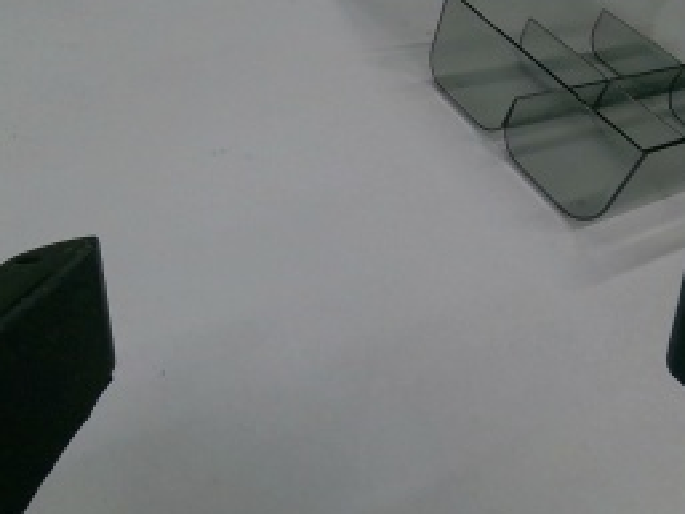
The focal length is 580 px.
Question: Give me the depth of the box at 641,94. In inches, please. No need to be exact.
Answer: 12in

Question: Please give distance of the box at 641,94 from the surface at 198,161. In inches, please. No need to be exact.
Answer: 9in

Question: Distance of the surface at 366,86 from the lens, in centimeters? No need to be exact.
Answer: 27cm

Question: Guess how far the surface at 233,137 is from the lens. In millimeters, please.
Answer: 233mm

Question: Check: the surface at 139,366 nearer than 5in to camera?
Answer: no

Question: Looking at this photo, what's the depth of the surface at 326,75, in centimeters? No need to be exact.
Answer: 27cm

